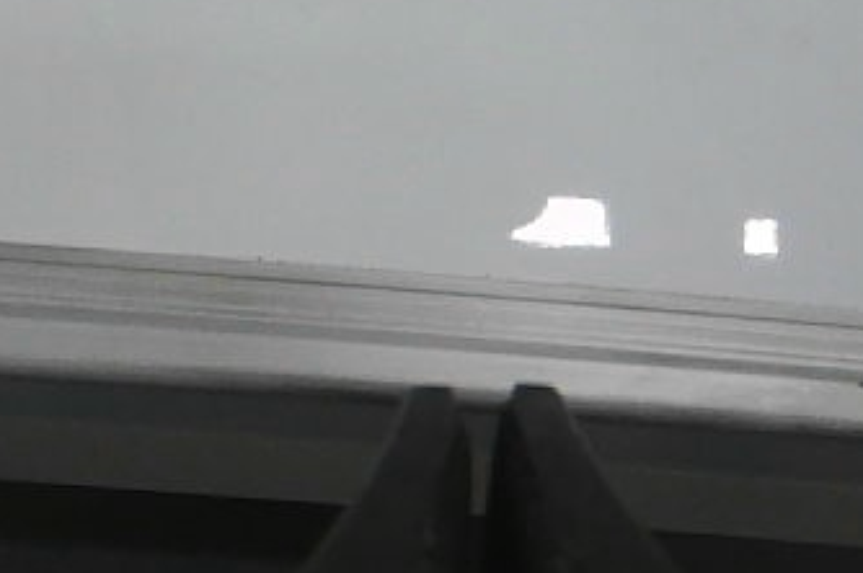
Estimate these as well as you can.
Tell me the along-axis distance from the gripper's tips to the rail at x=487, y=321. approximately 74 millimetres
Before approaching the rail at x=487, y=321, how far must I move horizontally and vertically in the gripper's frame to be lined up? 1 millimetre right, 26 millimetres down
